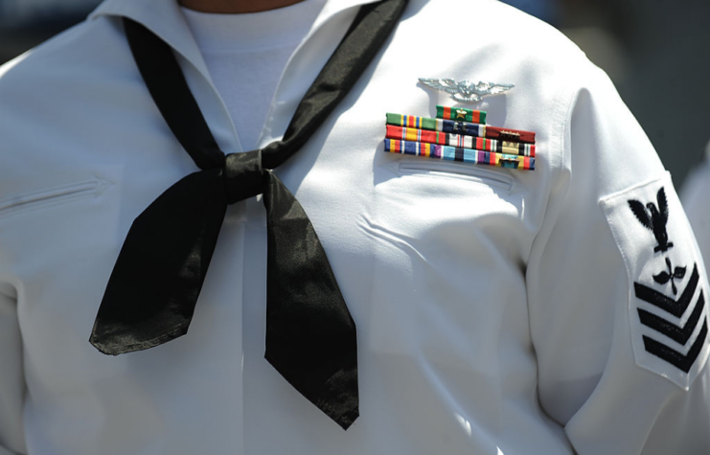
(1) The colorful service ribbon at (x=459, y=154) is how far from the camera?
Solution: About 88.0 centimeters.
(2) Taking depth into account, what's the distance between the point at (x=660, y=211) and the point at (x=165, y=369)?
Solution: About 36.0 centimeters.
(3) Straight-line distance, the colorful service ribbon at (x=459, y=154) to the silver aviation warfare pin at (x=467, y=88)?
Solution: About 5.1 centimeters.
